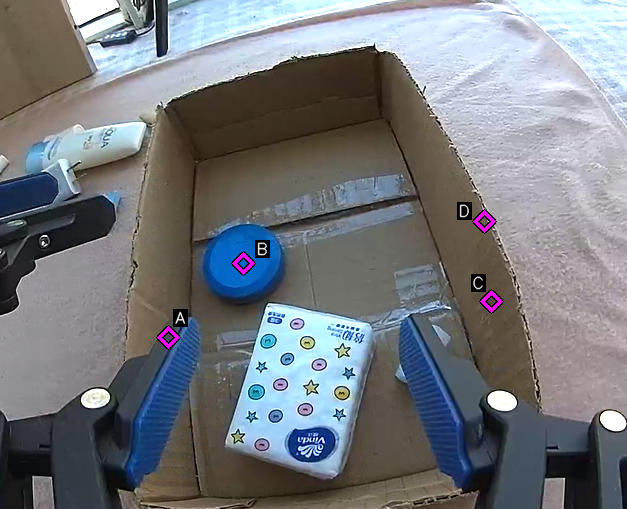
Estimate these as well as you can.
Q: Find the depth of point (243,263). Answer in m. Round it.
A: Close to 0.24 meters.
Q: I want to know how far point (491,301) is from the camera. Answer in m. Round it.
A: 0.17 meters or so.
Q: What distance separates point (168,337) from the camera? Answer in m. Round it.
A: It's roughly 0.10 meters from the lens.
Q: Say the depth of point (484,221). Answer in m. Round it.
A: Its depth is about 0.17 meters.
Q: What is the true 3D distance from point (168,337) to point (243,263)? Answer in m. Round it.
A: Close to 0.14 meters.
